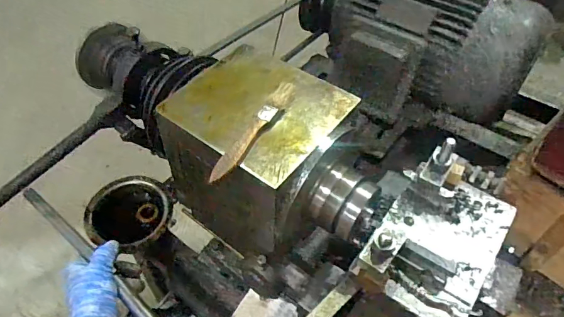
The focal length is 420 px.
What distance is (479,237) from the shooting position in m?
0.473

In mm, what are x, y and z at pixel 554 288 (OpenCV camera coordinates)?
(386, 183, 639)

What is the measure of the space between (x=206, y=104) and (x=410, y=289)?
0.285 meters

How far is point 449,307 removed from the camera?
42.3cm

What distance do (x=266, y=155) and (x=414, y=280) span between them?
0.193 m

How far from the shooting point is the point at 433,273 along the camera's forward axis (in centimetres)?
43.5

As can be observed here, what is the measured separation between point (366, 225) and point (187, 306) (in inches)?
14.16

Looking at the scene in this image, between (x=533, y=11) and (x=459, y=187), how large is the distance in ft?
0.932

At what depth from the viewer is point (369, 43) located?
613mm

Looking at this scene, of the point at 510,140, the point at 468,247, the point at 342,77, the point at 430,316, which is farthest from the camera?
the point at 510,140

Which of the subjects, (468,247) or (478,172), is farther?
(478,172)

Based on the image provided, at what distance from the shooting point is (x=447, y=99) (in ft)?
2.119

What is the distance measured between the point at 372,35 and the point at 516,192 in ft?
0.953

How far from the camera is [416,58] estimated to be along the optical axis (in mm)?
601

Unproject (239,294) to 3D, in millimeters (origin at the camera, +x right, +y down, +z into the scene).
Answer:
(-66, 204, 639)

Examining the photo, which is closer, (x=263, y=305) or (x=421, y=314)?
(x=421, y=314)

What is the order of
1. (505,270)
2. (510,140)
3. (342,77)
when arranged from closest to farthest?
(505,270) → (342,77) → (510,140)

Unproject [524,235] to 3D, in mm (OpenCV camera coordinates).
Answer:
(341, 108, 628)

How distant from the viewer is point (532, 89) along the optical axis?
3.071 ft

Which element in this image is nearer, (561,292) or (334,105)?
(334,105)

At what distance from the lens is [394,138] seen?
0.716 meters

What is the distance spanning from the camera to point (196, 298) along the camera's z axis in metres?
0.660

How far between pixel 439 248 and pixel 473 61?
0.287 m
